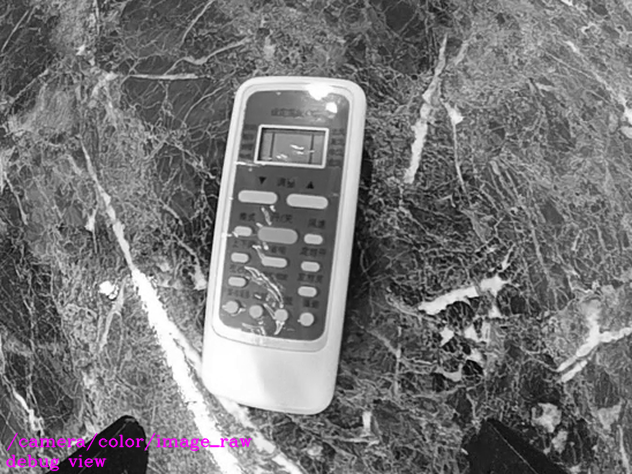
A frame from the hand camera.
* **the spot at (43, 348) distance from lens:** 0.174m
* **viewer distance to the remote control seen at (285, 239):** 0.144m
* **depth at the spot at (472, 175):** 0.166m
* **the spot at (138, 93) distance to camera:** 0.194m
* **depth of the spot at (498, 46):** 0.177m
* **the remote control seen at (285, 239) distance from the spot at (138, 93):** 0.128m
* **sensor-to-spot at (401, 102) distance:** 0.176m
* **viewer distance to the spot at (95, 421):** 0.164m
